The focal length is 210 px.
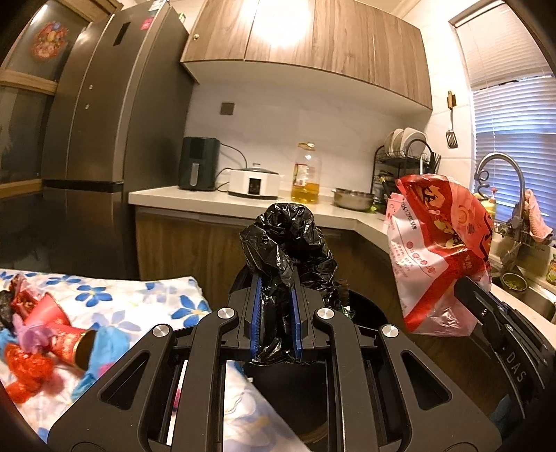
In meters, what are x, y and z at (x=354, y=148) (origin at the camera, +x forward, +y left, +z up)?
(1.315, -0.541, 0.499)

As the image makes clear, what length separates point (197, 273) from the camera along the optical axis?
86.0 centimetres

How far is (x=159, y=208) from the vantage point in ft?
2.609

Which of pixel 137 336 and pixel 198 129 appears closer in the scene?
pixel 137 336

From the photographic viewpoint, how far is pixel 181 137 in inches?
48.05

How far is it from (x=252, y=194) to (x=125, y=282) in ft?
2.362

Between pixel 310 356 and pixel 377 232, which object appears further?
pixel 377 232

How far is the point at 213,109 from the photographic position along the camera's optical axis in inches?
48.46

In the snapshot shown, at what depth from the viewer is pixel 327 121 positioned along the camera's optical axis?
1275 mm

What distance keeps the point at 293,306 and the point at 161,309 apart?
392mm

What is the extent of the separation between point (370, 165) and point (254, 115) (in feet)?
2.833

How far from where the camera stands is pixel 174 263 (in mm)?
849

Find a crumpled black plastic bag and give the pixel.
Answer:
(288, 250)

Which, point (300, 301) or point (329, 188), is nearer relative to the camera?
point (300, 301)

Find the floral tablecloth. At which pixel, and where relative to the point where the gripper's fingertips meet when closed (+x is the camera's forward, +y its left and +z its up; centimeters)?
[139,298], offset (24.0, 29.8, -13.4)

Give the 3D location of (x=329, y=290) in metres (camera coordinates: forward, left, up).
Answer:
(0.125, -0.034, -0.043)

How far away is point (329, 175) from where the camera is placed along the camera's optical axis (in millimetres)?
1347

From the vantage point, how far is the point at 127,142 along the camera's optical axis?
2.221 feet

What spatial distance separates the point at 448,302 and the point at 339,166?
1328 mm
